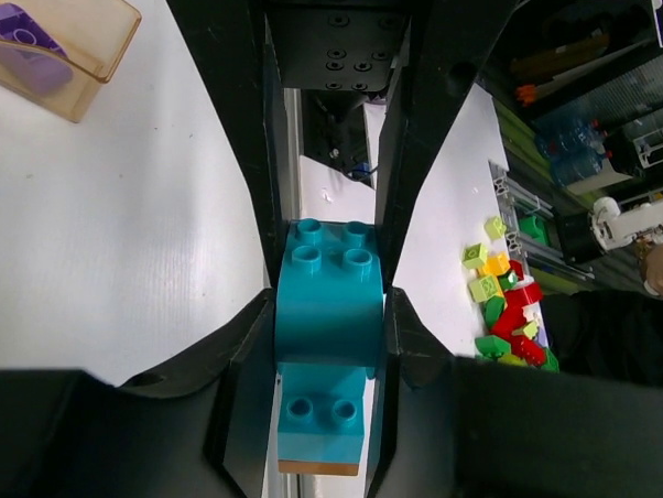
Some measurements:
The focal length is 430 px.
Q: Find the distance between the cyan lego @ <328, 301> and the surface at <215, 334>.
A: 0.040 m
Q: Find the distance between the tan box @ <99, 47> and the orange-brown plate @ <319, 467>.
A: 0.362 m
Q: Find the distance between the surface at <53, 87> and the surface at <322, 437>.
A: 0.312 m
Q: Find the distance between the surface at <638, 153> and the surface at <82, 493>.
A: 5.157 m
